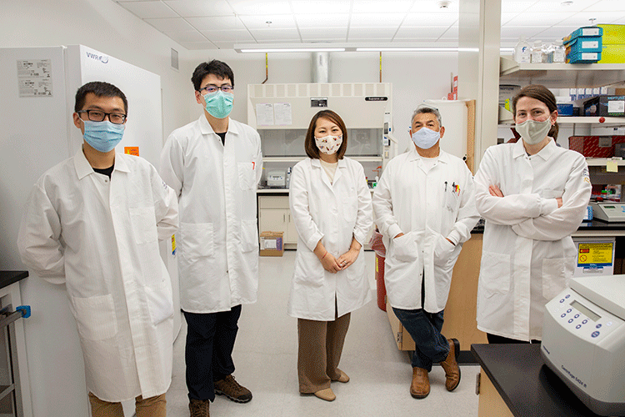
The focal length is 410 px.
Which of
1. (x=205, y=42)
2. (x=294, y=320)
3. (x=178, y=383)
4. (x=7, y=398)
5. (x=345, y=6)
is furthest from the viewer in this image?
(x=205, y=42)

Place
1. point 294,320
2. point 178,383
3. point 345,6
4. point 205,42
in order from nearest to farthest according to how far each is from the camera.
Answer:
point 178,383, point 294,320, point 345,6, point 205,42

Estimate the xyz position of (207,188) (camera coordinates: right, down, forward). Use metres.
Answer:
(-0.49, -0.10, 1.91)

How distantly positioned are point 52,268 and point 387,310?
7.49 feet

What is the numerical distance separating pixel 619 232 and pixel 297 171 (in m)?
2.11

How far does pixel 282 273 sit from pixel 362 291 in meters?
2.52

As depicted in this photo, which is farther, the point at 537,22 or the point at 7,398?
the point at 537,22

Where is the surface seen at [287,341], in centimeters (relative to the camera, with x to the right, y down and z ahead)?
(-17, 94, 289)

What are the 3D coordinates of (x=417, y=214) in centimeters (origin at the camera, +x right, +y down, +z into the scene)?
(53, 3, 209)

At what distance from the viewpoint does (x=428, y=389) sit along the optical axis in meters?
2.21

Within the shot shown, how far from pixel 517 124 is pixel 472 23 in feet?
4.82

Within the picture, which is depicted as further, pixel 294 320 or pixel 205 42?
pixel 205 42

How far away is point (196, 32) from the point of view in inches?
197

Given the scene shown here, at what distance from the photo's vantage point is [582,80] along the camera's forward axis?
2.96 m

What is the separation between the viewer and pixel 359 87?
17.8 feet

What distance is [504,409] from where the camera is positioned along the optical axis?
95cm

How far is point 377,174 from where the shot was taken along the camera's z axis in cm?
587

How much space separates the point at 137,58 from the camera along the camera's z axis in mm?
4344

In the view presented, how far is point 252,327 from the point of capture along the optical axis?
3121 mm

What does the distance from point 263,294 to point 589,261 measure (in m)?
2.59

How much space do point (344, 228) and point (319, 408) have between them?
0.93 m

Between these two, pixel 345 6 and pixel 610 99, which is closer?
pixel 610 99

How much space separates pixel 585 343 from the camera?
801mm
